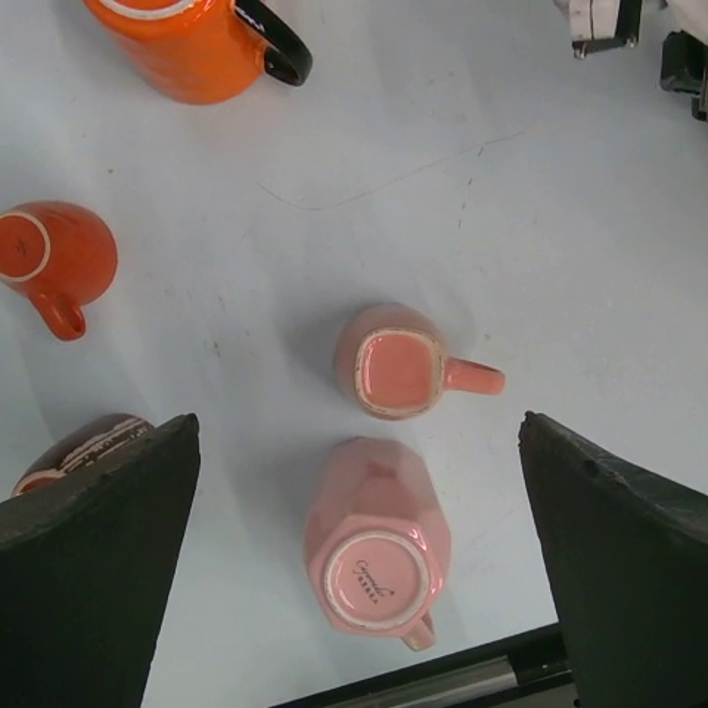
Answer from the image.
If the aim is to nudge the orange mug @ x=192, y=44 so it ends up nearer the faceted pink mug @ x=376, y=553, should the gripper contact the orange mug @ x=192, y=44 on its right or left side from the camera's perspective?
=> left
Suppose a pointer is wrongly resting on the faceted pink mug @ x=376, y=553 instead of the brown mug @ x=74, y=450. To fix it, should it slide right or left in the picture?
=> left
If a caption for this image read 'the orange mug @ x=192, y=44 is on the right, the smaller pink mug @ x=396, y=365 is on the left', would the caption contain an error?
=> yes
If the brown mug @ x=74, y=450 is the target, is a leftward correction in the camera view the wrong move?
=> no
